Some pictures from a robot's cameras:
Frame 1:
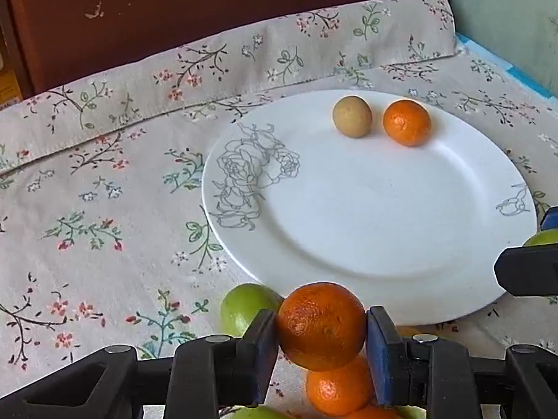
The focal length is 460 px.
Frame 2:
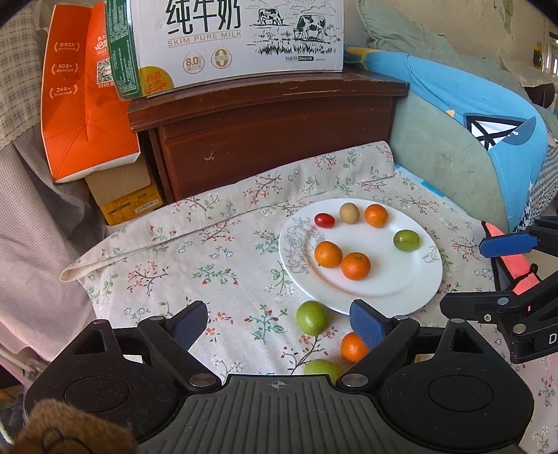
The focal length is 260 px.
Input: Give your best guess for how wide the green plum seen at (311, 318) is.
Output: Approximately 1.2in.
